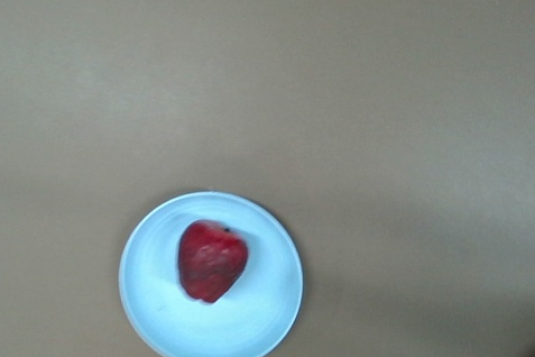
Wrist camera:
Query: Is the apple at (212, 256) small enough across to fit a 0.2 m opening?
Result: yes
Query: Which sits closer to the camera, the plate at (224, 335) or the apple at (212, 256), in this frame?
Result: the apple
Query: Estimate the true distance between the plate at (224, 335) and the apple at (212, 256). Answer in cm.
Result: around 12.5 cm
